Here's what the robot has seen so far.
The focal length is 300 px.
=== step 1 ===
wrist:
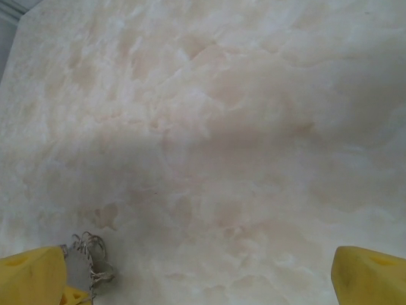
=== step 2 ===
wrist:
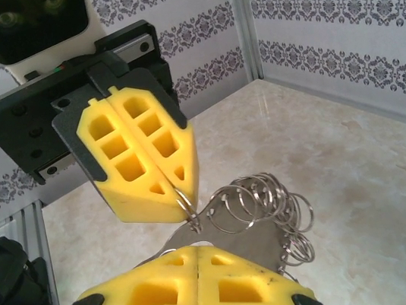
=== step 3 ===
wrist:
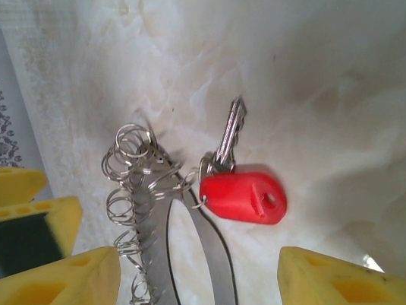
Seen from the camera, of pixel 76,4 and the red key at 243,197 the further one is pixel 76,4.
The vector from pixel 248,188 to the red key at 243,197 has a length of 0.5 cm.
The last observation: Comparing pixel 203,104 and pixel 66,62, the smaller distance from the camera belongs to pixel 203,104.
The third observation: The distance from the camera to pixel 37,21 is 35.8 cm.
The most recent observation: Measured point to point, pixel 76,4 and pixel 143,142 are 13.6 cm apart.
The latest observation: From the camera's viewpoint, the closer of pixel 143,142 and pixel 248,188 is pixel 248,188.
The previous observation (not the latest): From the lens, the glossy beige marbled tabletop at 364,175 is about 52.0 cm away.
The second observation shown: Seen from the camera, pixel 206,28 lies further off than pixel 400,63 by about 24.6 cm.
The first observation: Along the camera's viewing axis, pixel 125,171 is 31.2 cm out.
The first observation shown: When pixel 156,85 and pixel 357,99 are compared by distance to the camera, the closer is pixel 357,99.
